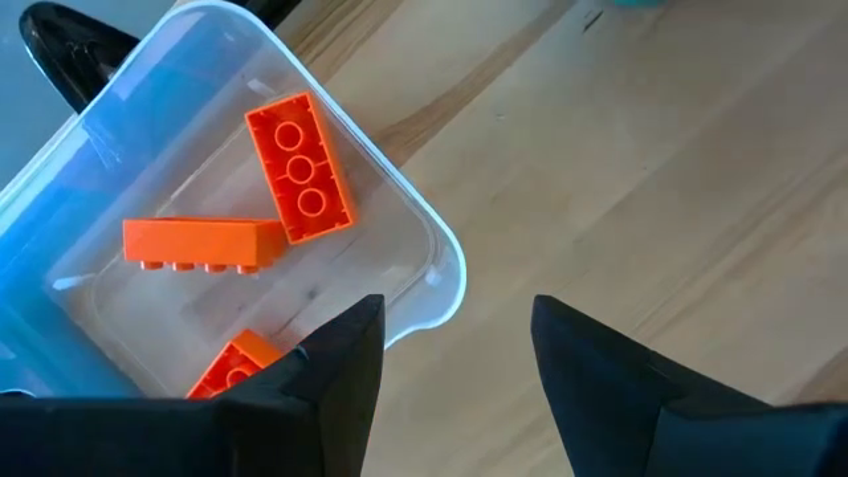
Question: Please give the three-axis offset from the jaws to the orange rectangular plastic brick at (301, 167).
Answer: Move 7.0 cm left, 2.0 cm up and 10.5 cm forward.

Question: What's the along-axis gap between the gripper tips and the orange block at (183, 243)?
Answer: The orange block at (183, 243) is 8.6 cm ahead.

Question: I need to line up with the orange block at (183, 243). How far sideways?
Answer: Just about 12.2 cm left.

